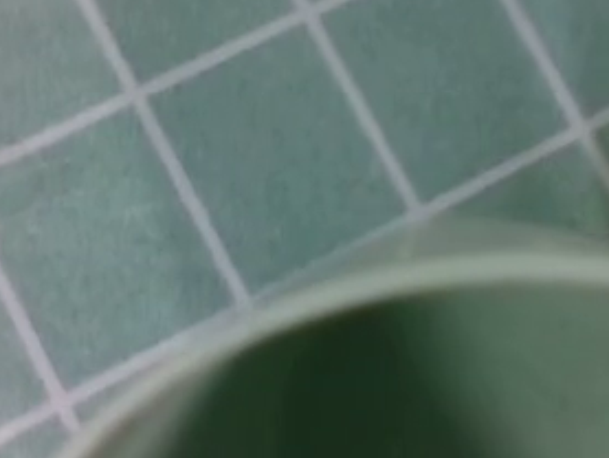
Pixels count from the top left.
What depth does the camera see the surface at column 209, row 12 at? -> About 29.0 centimeters
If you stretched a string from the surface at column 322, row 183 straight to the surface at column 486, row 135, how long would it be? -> About 3.9 centimeters
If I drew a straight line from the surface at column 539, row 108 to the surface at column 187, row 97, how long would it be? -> About 7.9 centimeters
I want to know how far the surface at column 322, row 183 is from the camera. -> About 28.7 centimeters
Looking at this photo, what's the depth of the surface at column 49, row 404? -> About 27.2 centimeters
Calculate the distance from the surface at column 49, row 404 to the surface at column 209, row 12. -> About 9.0 centimeters
